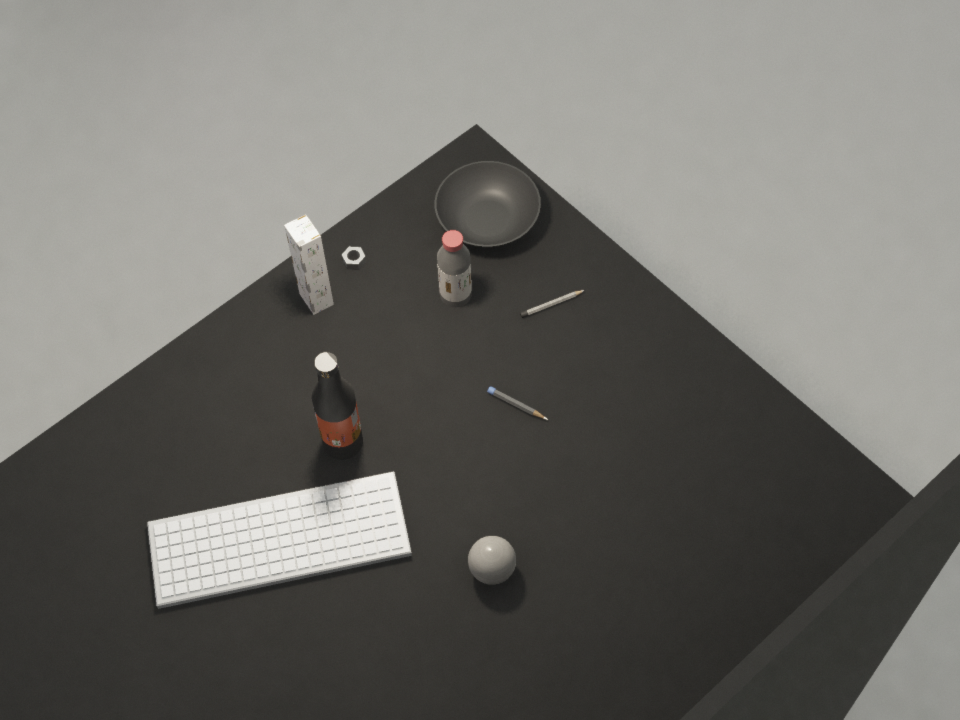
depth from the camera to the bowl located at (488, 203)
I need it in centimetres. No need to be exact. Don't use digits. Two hundred thirty-eight centimetres
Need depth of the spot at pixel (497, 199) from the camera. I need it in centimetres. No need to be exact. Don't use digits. Two hundred thirty-eight centimetres
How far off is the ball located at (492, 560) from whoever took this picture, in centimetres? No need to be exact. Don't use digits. One hundred ninety-nine centimetres
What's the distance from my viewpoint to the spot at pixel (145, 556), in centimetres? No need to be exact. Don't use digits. Two hundred eight centimetres
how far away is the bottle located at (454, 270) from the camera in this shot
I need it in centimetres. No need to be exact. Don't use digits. Two hundred nineteen centimetres
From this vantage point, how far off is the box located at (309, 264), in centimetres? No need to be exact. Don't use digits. Two hundred seventeen centimetres
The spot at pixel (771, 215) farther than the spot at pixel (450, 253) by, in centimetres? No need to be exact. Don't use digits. One hundred twenty-eight centimetres
